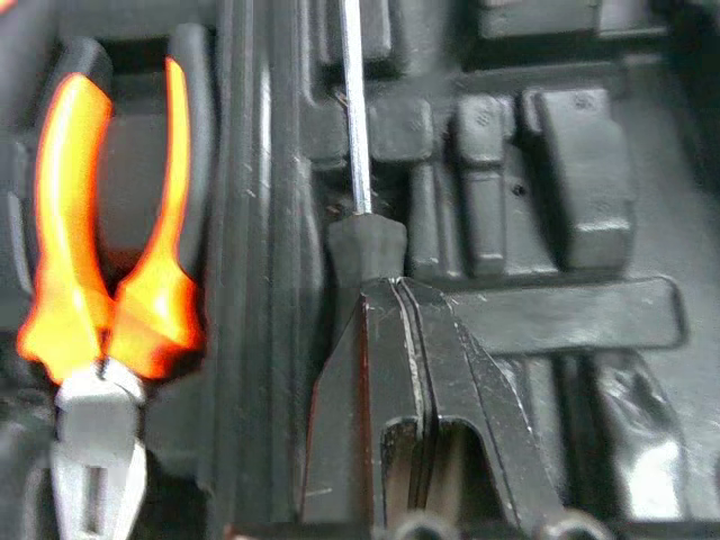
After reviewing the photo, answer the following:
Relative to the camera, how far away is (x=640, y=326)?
10.2 centimetres

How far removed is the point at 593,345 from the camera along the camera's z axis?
0.101m

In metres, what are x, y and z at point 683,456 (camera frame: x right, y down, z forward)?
(0.067, 0.038, 0.091)

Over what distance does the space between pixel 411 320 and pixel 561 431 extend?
52 millimetres

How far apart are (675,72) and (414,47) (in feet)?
0.238

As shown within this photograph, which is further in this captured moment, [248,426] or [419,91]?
[419,91]

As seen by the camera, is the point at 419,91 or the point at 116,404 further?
the point at 419,91

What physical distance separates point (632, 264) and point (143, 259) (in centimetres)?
12.2

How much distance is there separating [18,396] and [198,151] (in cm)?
7.3

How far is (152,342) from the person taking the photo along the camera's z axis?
104 millimetres

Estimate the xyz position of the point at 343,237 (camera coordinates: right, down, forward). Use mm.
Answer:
(-4, -8, 105)

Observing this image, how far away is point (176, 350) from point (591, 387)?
0.312 feet

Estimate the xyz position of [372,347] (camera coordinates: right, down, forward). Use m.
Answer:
(0.002, 0.011, 0.068)

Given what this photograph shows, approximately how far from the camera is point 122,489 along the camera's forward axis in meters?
0.095

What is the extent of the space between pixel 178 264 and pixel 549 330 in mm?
90

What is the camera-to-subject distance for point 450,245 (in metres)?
0.109

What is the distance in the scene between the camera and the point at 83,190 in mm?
121

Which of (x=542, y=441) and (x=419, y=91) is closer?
(x=542, y=441)

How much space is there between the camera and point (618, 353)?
0.099 meters

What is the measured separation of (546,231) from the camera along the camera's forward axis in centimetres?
10.9

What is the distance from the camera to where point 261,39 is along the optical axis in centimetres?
12.1
